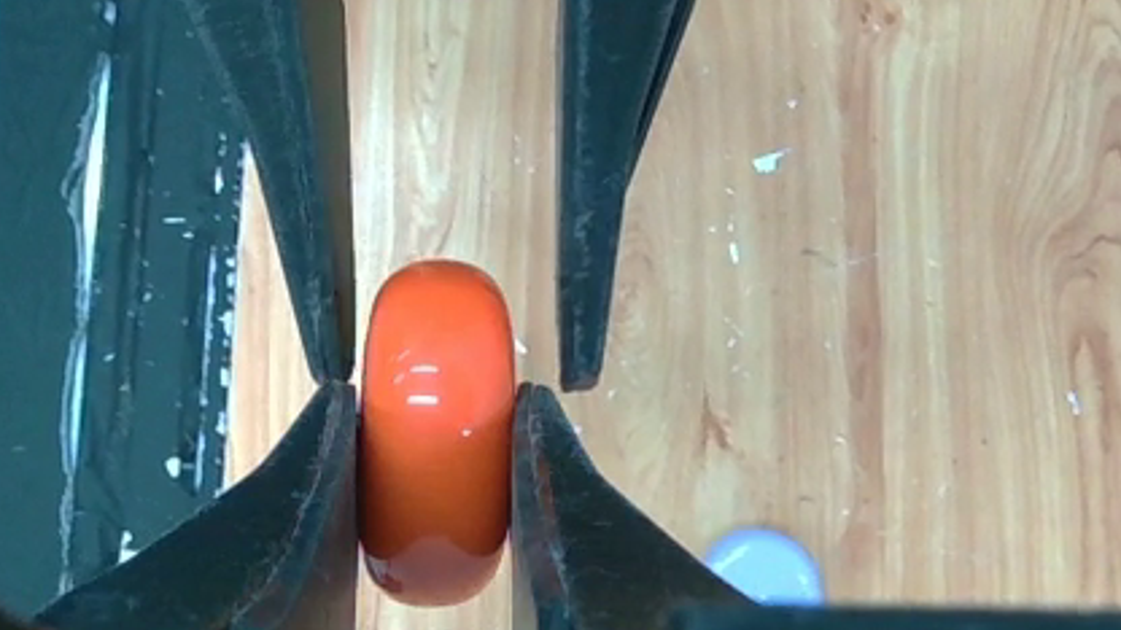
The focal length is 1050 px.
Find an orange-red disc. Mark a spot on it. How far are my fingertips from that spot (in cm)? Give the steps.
Where the fingertips would meet: pixel (442, 414), depth ≈ 14.9 cm
Orange-red disc: pixel (437, 343), depth ≈ 13.4 cm
Forward = object depth − fingertip depth = 13.4 − 14.9 = -1.5 cm
Right of the fingertips ≈ 0.0 cm
Down from the fingertips ≈ -1.1 cm
Distance = √(forward² + right² + down²) = √((-1.5)² + 0.0² + (-1.1)²) = 1.9 cm
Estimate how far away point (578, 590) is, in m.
0.08
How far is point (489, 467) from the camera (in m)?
0.13
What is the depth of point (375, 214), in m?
0.45
